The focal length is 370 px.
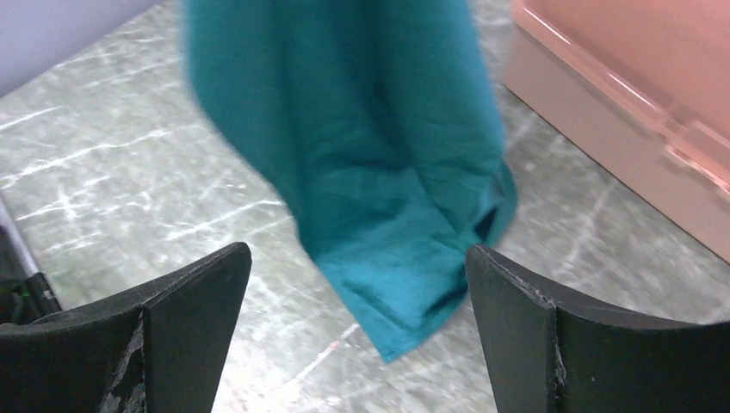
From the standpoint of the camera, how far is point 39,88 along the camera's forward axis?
0.47 meters

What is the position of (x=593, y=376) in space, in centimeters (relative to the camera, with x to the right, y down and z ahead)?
(3.9, 3.0, 6.4)

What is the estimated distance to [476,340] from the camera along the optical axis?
339mm

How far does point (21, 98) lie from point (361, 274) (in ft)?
1.60

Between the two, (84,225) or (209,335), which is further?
(84,225)

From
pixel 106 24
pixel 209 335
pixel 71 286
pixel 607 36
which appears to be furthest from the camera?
pixel 106 24

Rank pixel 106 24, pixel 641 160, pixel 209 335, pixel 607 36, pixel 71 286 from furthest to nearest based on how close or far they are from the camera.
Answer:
pixel 106 24
pixel 71 286
pixel 641 160
pixel 607 36
pixel 209 335

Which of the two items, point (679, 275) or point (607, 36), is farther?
point (679, 275)

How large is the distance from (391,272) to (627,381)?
1.002 feet

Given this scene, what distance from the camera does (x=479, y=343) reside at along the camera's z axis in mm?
338

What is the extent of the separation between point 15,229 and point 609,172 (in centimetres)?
63.7

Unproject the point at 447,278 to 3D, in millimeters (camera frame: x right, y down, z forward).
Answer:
(72, 70, 356)

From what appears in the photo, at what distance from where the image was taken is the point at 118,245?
0.39 m

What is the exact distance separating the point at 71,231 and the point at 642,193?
592 mm

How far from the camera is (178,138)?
43.2 cm

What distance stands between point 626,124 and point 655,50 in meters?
0.07

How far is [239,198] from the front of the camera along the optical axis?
1.315 feet

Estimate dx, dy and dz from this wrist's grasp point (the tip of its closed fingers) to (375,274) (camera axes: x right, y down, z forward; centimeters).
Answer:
(1.0, 4.9, 21.0)

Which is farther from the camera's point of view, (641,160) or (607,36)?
(641,160)

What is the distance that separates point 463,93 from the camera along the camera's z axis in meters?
0.20

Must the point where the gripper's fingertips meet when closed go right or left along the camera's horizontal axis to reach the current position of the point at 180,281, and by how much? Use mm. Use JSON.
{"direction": "left", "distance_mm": 47}

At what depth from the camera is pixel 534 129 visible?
1.353 ft

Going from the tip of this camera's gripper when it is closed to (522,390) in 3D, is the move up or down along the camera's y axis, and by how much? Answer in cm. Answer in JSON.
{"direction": "down", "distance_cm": 2.9}

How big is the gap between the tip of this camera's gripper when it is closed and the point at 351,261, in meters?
0.22

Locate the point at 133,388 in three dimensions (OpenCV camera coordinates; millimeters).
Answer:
(-50, 38, 77)

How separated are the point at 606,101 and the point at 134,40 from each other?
557mm

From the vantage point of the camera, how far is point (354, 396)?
0.33m
